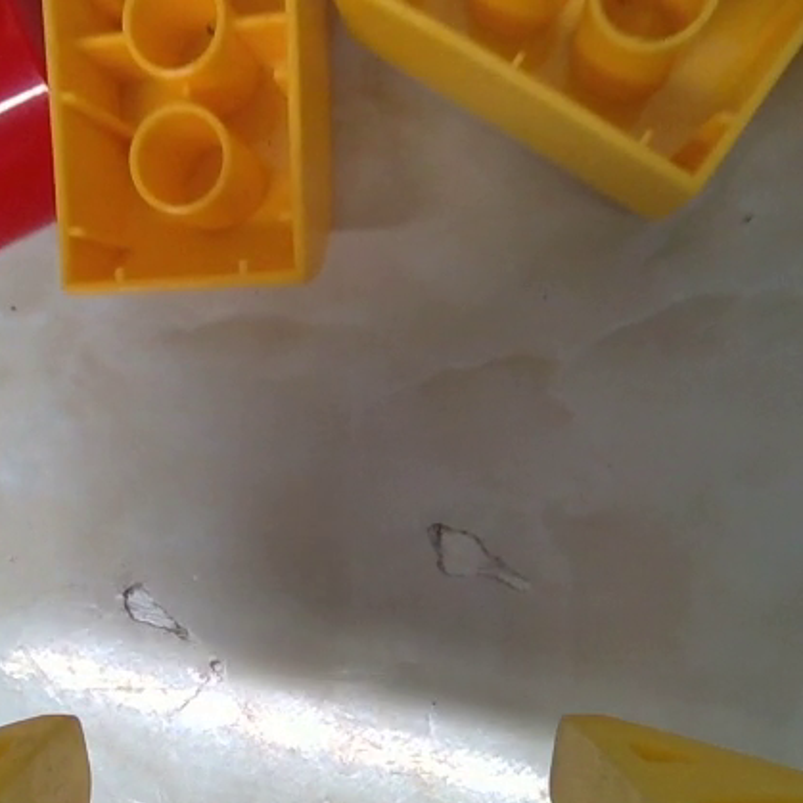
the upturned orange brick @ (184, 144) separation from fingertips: 79 mm
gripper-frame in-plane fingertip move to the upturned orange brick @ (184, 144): 17 mm to the left / 68 mm up
